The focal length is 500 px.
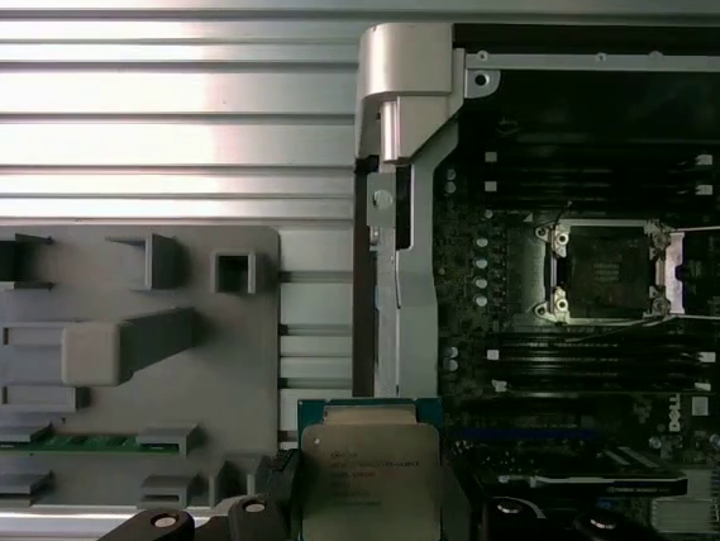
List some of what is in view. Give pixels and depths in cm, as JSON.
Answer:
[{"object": "cpu", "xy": [371, 475], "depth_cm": 15.3}, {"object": "green memory stick", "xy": [89, 441], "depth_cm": 34.8}]

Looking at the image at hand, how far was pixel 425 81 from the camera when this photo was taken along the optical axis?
209mm

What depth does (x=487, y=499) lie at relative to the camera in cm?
11.7

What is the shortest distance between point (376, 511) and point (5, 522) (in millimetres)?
366

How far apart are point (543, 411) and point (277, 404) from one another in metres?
0.191

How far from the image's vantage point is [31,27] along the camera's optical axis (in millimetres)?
373

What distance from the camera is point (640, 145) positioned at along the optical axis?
363mm

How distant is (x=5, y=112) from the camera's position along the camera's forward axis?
1.221 feet

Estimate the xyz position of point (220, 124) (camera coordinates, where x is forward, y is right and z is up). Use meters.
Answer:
(0.376, -0.106, 0.110)

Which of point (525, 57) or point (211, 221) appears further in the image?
point (211, 221)

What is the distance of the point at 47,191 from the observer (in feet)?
1.221

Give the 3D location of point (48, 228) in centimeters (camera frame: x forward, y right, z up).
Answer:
(36.6, -23.4, 3.1)

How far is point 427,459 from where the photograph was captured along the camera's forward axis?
6.04 inches

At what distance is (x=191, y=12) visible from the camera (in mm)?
377

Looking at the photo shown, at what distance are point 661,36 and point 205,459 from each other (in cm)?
37.0

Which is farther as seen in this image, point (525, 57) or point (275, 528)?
point (525, 57)

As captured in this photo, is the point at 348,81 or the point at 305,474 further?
the point at 348,81

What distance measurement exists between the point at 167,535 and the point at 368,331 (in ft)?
0.869
